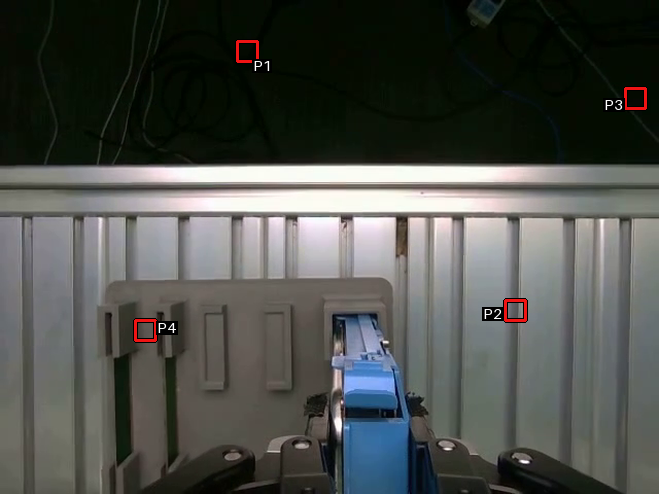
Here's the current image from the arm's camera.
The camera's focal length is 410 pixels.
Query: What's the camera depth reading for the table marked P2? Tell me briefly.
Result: The table marked P2 sits 0.293 m from the camera.
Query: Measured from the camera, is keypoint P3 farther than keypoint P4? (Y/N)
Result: Y
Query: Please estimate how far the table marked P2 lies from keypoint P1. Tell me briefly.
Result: Measured in 3D, the distance from the table marked P2 to keypoint P1 is 1.088 m.
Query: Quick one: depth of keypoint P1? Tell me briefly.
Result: Looking through the camera, keypoint P1 is about 1.126 m away.
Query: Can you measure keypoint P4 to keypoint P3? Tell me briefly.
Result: The estimated distance from keypoint P3 to keypoint P4 is 1.333 m.
